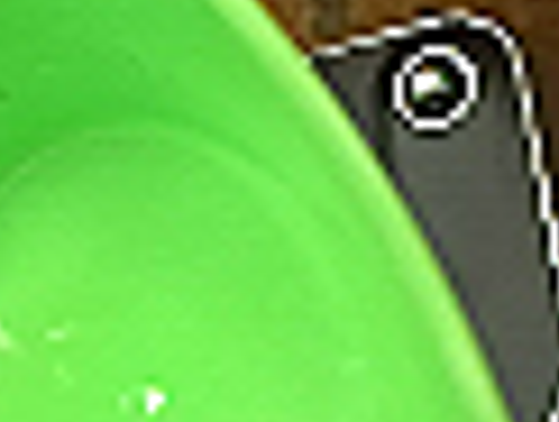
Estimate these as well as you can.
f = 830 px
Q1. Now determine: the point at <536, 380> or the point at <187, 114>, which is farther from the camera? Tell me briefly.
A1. The point at <536, 380>.

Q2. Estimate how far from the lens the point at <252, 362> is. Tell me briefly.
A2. 16.4 cm, roughly.

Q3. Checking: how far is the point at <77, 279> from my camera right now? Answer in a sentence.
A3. That's 17.5 cm.

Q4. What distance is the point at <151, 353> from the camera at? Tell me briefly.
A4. Approximately 17.1 cm.

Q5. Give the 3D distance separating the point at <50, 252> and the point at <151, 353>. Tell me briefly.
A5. Just about 3.1 cm.

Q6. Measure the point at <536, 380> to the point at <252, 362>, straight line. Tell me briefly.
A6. Best guess: 50.6 cm.

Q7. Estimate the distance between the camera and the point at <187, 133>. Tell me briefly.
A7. Somewhere near 16.3 cm.

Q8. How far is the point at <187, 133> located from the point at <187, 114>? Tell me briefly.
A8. ~0.6 cm

